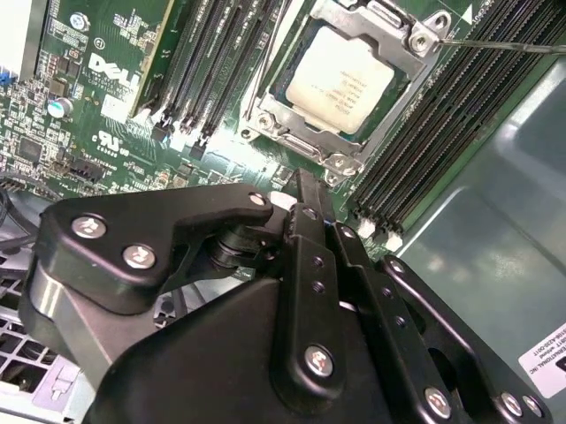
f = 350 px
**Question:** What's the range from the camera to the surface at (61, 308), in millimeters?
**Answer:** Roughly 68 mm.

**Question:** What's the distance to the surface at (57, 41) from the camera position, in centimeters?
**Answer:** Around 16.8 cm.

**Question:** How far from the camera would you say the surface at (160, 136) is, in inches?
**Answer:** 6.8 in from the camera.

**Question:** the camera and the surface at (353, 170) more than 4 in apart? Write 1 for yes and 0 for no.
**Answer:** 1

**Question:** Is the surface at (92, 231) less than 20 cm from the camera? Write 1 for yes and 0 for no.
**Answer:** 1

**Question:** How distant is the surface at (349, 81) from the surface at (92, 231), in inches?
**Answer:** I get 5.6 in.

